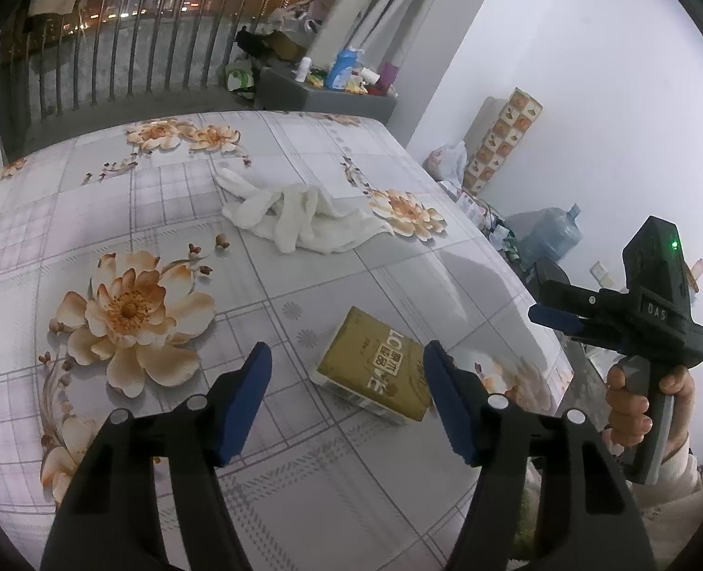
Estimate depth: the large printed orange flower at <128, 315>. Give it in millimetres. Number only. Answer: 155
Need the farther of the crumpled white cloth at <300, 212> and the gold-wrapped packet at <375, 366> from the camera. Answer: crumpled white cloth
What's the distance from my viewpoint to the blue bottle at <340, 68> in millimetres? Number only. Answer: 849
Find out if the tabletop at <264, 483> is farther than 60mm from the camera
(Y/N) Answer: Y
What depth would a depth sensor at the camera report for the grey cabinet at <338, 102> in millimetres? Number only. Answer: 956
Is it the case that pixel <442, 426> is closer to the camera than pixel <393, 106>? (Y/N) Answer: Y
